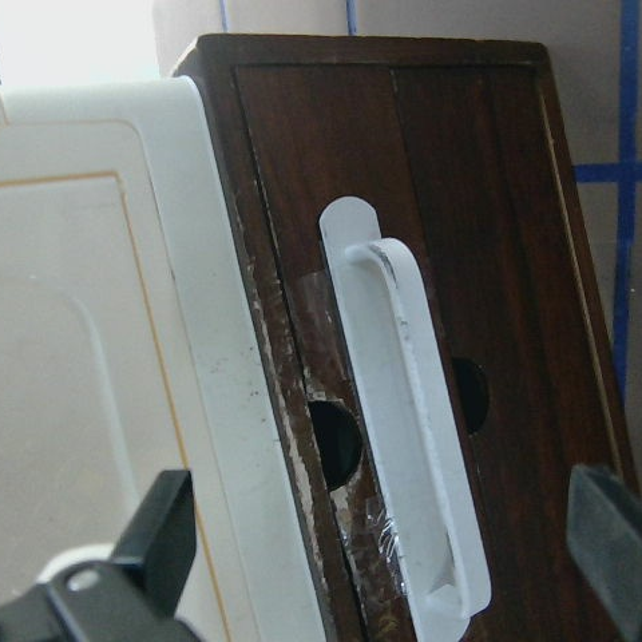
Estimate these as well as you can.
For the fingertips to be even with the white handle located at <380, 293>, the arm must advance 4.2 inches.
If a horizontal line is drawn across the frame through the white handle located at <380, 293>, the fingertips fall below it.
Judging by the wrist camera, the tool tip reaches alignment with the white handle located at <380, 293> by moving up.
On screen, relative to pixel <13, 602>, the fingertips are higher.
